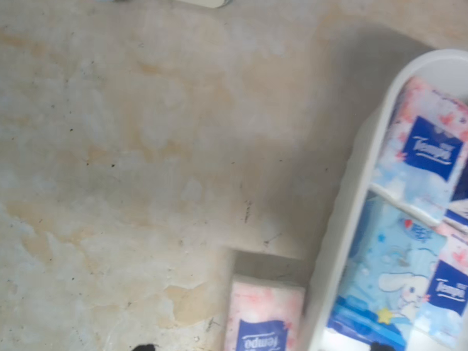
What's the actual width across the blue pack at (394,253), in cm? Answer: 4.9 cm
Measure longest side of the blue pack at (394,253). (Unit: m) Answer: 0.073 m
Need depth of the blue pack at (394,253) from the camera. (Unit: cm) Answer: 14.8 cm
